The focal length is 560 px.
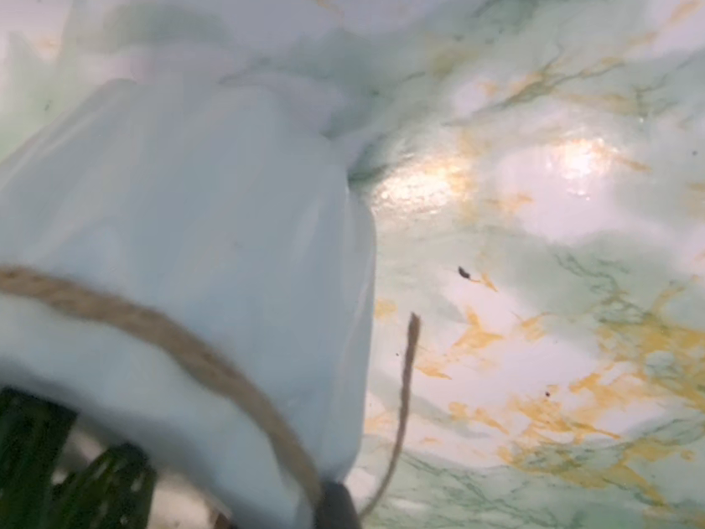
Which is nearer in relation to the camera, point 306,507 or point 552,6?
point 306,507

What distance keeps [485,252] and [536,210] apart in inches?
0.73

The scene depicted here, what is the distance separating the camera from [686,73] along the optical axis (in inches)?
5.87

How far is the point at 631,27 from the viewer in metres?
0.144

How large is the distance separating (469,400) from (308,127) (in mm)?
108

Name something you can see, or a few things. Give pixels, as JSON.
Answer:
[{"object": "pot", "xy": [173, 231]}]

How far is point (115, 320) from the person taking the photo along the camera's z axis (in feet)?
0.258

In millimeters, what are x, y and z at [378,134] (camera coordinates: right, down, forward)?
(7, -35, 161)

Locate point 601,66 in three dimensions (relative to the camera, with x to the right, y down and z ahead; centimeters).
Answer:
(6.1, -4.7, 14.9)

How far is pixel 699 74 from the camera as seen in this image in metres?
0.149

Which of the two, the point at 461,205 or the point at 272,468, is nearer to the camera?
the point at 272,468

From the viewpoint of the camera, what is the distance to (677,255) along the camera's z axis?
17.5 centimetres

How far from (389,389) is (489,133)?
0.309ft

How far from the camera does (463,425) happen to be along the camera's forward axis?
8.60 inches

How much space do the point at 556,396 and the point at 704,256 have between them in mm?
61

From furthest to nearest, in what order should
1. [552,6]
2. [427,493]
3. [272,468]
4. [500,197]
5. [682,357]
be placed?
[427,493] → [682,357] → [500,197] → [552,6] → [272,468]

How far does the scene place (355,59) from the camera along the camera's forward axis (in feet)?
0.493

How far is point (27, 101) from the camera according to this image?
161 millimetres
